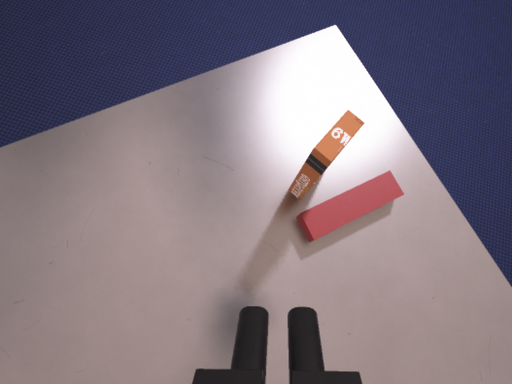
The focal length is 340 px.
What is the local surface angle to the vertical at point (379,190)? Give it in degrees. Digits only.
90

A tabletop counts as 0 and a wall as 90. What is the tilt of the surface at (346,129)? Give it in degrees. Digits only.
0

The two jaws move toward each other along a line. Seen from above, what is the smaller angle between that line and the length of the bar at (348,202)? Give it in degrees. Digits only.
27

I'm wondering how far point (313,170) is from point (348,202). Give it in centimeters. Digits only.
9

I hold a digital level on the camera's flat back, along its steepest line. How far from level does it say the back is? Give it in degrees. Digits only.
15

